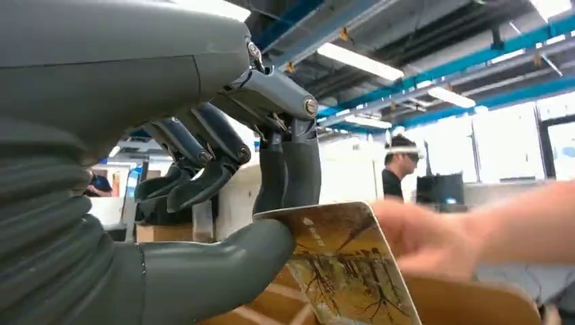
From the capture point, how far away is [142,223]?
962mm

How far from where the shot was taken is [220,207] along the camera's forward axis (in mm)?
996

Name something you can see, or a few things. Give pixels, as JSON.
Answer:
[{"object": "box", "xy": [468, 300]}, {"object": "card", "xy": [347, 266]}]
